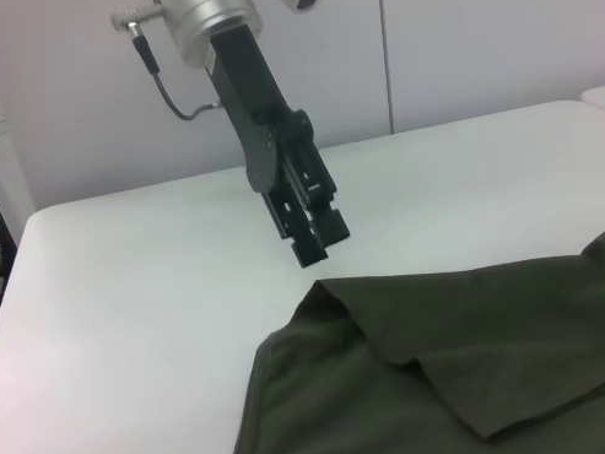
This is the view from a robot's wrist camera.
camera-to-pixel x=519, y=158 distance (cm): 68.4
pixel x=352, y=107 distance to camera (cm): 79.6
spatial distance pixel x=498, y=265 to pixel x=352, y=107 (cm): 35.3
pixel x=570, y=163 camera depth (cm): 65.5
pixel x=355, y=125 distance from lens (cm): 80.4
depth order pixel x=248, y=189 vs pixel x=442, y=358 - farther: pixel x=248, y=189
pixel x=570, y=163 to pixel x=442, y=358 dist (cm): 32.0
